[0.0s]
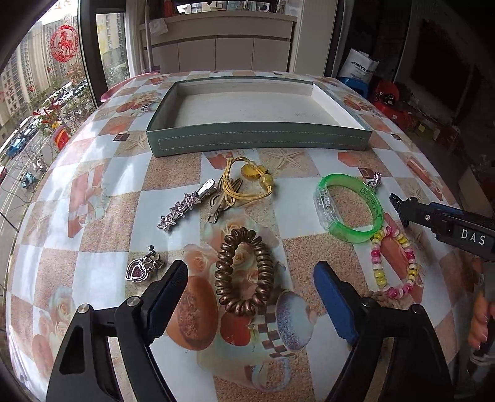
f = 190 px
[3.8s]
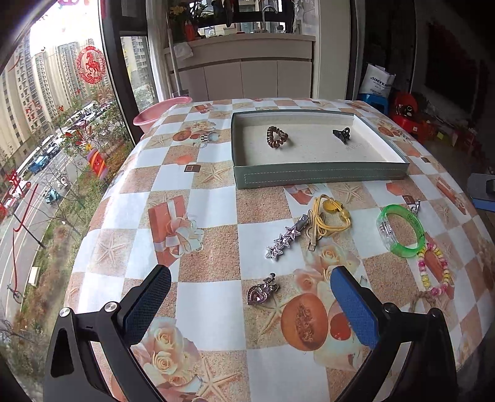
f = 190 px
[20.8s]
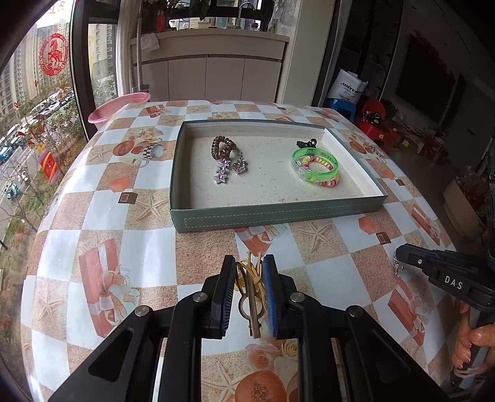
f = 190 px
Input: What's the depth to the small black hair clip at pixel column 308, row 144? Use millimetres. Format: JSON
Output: {"estimate_mm": 314}
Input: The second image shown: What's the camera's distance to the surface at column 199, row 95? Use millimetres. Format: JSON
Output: {"estimate_mm": 1330}
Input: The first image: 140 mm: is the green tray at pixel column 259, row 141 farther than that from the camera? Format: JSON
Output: {"estimate": true}
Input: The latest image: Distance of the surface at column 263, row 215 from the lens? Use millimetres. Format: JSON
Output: {"estimate_mm": 196}
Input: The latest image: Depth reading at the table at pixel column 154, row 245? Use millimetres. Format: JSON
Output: {"estimate_mm": 179}
